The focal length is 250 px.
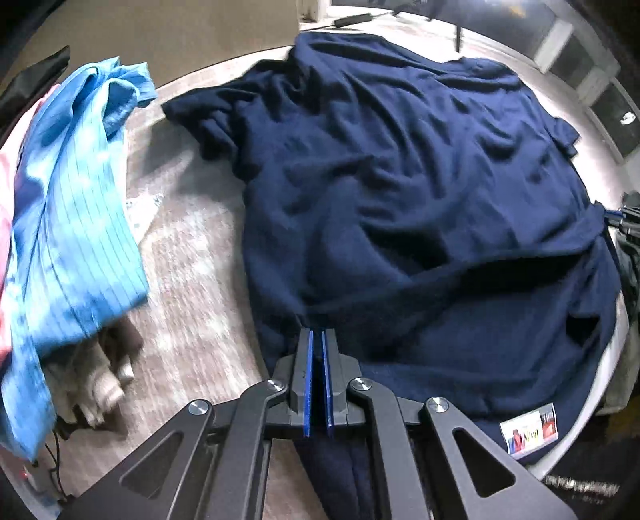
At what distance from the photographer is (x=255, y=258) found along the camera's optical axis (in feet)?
0.433

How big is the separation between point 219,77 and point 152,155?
4.75 inches

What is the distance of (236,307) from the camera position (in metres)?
0.131

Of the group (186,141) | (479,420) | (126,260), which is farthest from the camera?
(186,141)

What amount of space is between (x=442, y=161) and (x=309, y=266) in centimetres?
12.9

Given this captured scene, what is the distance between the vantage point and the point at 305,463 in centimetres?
10.6

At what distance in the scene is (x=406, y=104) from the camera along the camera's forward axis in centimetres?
17.3

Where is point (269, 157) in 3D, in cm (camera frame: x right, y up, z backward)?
(-3.2, 7.3, -14.8)

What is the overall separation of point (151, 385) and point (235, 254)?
0.100 meters

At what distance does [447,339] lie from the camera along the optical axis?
127mm

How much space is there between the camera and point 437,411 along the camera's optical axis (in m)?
0.058

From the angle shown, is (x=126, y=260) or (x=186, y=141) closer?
(x=126, y=260)

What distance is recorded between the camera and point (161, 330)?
12.4cm

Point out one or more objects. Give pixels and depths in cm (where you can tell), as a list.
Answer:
- small printed tag [527,430]
- large navy blue shirt [400,180]: 15.2 cm
- light blue striped garment [76,223]
- round table [187,256]: 13.8 cm

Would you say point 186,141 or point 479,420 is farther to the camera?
point 186,141

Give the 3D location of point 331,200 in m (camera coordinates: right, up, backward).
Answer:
(0.008, 0.041, -0.145)

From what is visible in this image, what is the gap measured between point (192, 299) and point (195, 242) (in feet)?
0.118

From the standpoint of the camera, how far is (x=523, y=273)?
13.3 cm
